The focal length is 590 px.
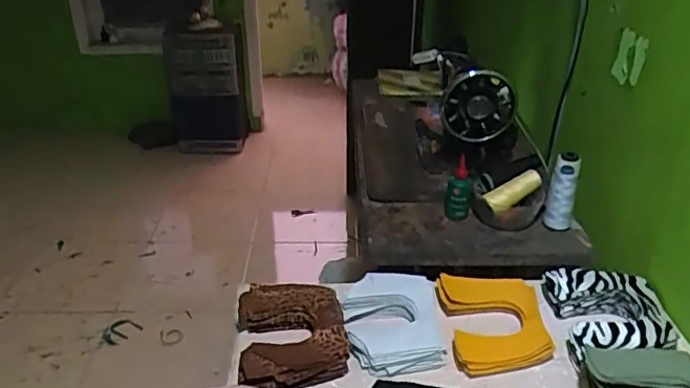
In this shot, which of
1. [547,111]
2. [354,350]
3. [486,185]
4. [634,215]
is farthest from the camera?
[547,111]

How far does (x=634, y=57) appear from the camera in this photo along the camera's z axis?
0.972 m

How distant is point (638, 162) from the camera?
1.017 meters

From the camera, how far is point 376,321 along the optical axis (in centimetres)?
83.1

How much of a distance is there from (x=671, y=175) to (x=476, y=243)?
320mm

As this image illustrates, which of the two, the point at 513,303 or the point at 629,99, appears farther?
the point at 629,99

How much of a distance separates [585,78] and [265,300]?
80.8cm

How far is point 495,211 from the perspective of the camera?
1047 millimetres

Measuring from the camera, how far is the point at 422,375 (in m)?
0.749

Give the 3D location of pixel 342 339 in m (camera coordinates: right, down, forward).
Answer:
(-0.003, 0.186, 0.757)

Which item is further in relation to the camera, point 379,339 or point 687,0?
point 687,0

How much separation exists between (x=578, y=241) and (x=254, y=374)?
0.632m

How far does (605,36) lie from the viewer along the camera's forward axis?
1139mm

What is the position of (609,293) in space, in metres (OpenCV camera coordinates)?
(0.370, 0.139, 0.825)

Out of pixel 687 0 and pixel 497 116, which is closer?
pixel 687 0

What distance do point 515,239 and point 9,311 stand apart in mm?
1839

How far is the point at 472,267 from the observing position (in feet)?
3.329

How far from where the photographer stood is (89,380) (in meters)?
1.796

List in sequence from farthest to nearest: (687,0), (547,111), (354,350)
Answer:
1. (547,111)
2. (687,0)
3. (354,350)

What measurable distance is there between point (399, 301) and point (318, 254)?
63.14 inches

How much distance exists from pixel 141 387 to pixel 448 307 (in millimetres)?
1275

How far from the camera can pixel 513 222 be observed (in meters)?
1.055

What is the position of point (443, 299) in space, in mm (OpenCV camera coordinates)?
(138, 149, 832)
